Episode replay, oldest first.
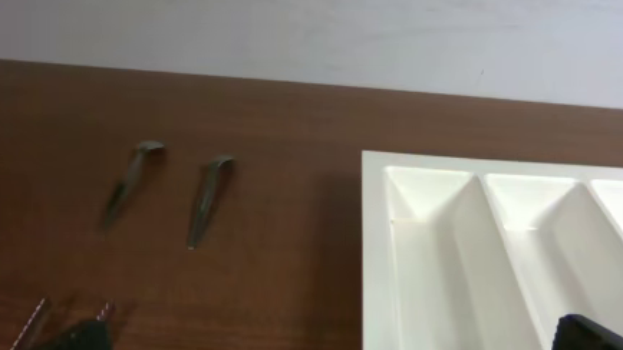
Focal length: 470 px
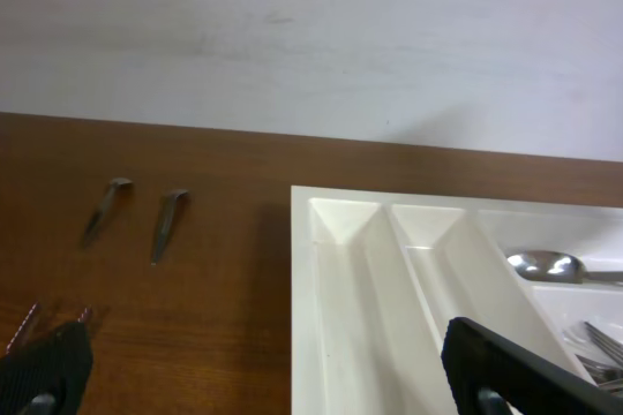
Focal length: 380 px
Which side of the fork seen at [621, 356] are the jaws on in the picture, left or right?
left
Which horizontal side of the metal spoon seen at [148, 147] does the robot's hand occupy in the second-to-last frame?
right
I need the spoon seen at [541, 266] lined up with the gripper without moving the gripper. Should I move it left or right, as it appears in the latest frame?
left
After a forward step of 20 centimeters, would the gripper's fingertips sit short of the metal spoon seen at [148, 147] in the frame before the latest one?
yes
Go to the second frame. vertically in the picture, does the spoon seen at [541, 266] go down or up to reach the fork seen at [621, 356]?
down
